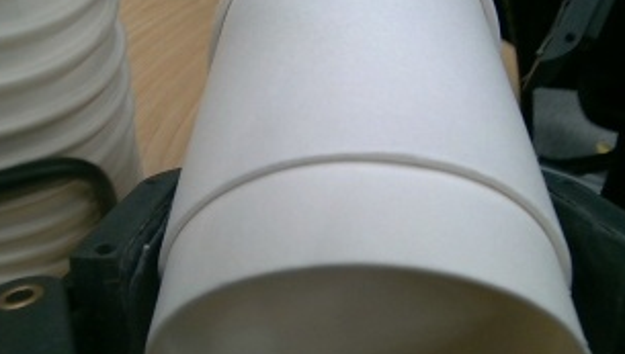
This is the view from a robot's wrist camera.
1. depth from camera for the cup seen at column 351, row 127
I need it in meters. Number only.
0.062
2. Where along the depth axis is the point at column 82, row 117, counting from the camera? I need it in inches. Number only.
5.0
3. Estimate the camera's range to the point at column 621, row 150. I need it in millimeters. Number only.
399
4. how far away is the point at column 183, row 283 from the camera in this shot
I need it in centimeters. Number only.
6.1
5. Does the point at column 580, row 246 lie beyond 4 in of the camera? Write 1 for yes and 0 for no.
0
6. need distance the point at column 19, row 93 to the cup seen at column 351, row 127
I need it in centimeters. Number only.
9.0
